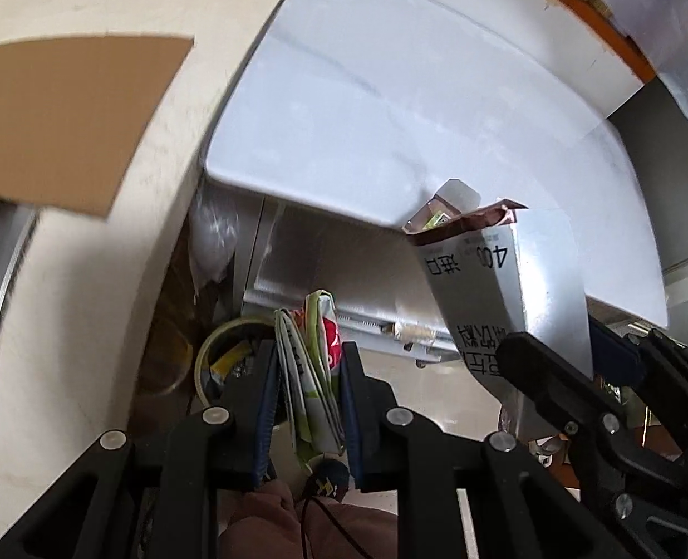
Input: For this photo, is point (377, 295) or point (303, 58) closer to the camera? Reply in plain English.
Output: Point (303, 58), I think.
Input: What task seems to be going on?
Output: Empty packaging seems to be getting thrown away into a bin.
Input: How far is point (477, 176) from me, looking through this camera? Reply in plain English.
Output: About 0.278 meters from the camera.
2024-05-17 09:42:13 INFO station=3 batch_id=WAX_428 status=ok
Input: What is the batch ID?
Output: It is WAX_428
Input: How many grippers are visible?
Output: Two grippers are visible.
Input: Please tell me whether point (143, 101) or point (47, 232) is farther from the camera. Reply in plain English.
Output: Point (143, 101) lies farther out.
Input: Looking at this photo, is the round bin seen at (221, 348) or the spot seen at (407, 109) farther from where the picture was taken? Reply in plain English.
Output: The round bin is more distant.
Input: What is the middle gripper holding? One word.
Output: Carton
